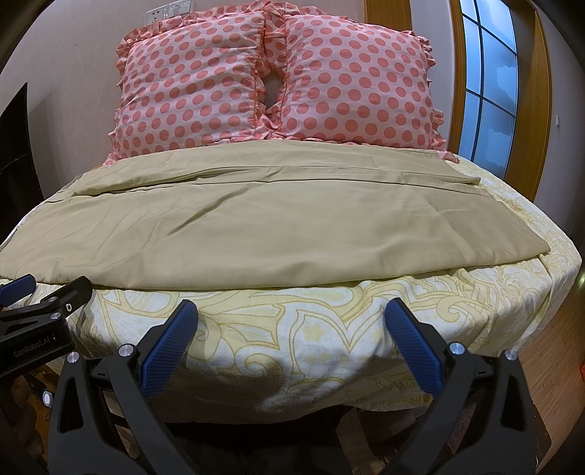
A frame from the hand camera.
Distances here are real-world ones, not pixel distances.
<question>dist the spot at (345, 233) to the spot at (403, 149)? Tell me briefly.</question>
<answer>About 37.9 cm, straight-line.</answer>
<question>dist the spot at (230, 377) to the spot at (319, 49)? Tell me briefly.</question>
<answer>About 57.3 cm, straight-line.</answer>
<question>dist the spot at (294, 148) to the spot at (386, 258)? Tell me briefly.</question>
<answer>About 31.1 cm, straight-line.</answer>
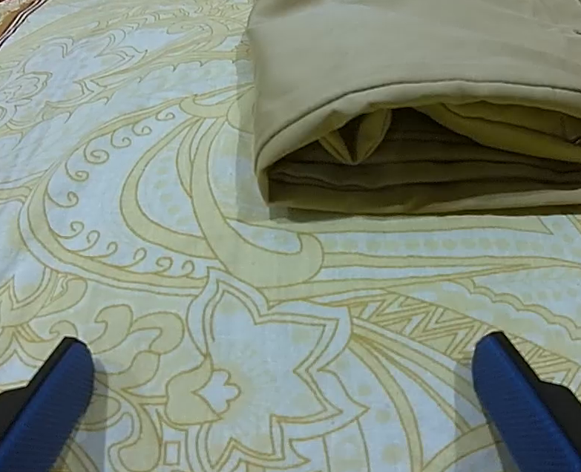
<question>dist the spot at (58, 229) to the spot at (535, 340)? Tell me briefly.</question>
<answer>About 15.0 cm, straight-line.</answer>
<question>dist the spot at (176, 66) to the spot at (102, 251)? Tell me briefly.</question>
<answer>About 11.7 cm, straight-line.</answer>
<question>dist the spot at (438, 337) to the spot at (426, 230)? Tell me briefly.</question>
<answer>About 3.8 cm, straight-line.</answer>
